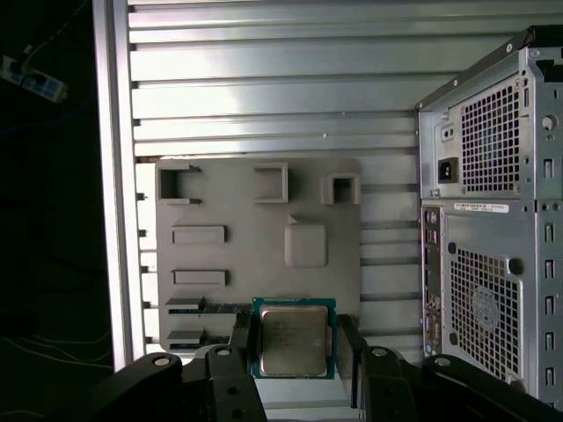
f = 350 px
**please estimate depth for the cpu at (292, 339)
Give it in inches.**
6.1in

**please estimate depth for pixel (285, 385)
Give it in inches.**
15.2in

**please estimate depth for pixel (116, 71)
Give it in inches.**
14.6in

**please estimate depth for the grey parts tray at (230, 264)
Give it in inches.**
14.7in

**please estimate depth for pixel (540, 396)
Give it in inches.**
8.3in

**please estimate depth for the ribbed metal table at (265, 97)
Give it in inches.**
14.6in

